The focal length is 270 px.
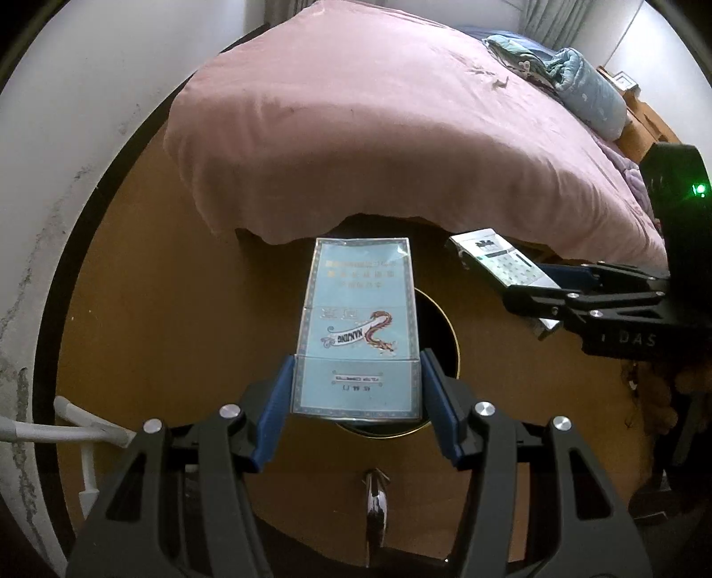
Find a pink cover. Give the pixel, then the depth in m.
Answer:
(400,115), 0.335 m

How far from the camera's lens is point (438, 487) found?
519 mm

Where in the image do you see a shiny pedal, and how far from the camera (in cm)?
(376,502), 41.9 cm

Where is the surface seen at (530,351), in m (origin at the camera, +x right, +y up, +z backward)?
(0.546, -0.190, -0.725)

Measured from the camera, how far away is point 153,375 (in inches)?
19.62

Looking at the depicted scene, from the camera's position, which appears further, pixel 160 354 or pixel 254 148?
pixel 160 354

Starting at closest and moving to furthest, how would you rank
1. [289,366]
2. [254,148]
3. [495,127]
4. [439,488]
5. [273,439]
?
[273,439], [289,366], [254,148], [495,127], [439,488]

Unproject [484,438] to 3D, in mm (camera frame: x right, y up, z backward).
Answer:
(37, -42, -64)

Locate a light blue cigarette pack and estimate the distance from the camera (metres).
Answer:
[358, 324], 0.126 metres

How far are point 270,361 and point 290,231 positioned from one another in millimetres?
303

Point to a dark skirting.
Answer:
[113,180]

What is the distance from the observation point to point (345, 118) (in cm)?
32.1

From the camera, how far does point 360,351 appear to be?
4.63 inches

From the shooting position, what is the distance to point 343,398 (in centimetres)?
10.5

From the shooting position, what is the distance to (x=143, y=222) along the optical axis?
2.108 ft

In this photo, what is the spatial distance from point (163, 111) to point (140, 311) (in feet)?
3.220

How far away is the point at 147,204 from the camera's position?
66.9 cm

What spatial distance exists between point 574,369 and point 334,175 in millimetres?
1020

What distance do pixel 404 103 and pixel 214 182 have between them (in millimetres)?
328

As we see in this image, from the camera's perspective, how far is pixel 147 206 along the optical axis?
666 millimetres

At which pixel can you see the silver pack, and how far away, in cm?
(503, 262), 17.7 cm

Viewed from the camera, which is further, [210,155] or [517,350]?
[517,350]
